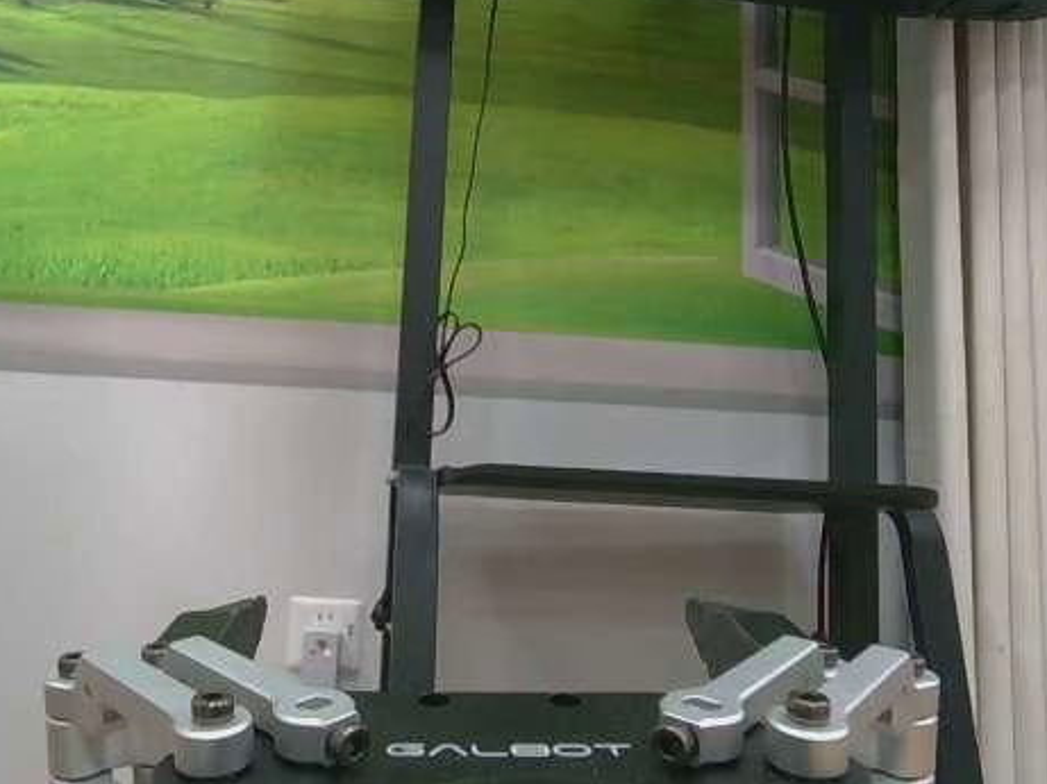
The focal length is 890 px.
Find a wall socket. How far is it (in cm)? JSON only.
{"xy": [325, 626], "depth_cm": 104.8}
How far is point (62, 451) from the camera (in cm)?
106.0
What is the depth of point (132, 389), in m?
1.075
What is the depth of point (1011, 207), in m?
1.046
